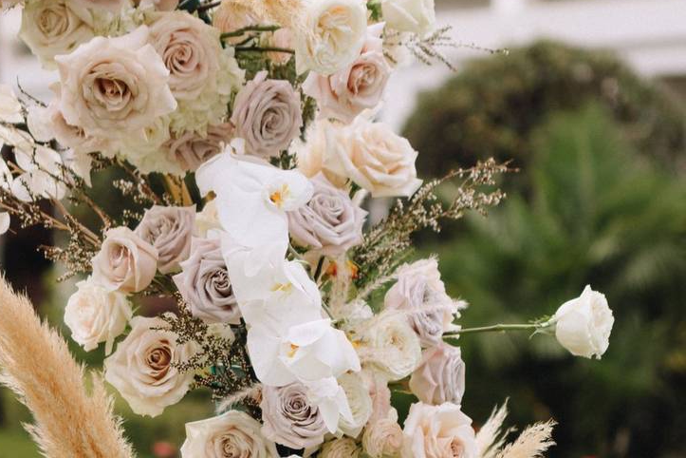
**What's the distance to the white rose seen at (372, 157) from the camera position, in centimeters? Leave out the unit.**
147.9

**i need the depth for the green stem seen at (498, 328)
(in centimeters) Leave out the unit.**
148.6

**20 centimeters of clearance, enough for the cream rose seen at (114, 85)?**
Yes

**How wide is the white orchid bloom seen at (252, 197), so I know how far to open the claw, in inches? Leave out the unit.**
3.2

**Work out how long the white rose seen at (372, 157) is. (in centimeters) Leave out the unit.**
9.8

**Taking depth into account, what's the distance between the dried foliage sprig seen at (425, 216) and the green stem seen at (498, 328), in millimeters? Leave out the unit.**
121

